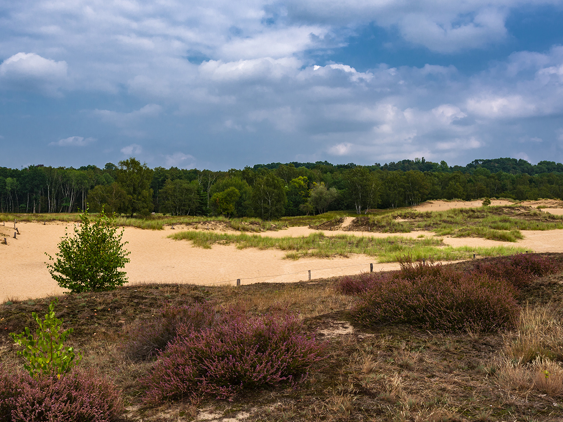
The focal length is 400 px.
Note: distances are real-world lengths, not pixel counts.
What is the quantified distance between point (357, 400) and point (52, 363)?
3.33 meters

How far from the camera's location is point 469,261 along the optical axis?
15010 millimetres

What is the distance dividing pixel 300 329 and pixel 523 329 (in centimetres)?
321

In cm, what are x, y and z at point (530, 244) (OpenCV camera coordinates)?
(1791, 246, 3082)

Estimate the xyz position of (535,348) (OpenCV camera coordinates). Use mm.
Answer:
(3012, 1653, 5049)

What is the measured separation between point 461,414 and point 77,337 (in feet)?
22.4

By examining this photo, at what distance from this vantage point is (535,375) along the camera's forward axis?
14.1 feet

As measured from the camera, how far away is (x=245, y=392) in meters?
4.36

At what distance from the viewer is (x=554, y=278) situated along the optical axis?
936cm

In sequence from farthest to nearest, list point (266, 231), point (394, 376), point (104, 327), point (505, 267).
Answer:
point (266, 231) → point (505, 267) → point (104, 327) → point (394, 376)

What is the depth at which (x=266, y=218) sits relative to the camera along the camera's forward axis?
72240mm

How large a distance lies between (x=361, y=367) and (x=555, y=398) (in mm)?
1840

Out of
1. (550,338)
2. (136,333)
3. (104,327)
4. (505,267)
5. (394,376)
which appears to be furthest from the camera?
(505,267)

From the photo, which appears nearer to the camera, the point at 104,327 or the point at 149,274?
the point at 104,327

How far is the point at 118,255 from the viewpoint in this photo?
12076 millimetres

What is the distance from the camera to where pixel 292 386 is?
174 inches

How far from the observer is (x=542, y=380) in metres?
4.19

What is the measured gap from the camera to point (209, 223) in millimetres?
43512

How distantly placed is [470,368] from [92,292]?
9396 millimetres

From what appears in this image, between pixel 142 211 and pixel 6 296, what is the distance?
39647mm

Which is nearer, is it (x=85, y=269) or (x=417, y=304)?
(x=417, y=304)

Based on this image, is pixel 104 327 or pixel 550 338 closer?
pixel 550 338

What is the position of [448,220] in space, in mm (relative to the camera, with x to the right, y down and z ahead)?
(19277, 1220, 48655)
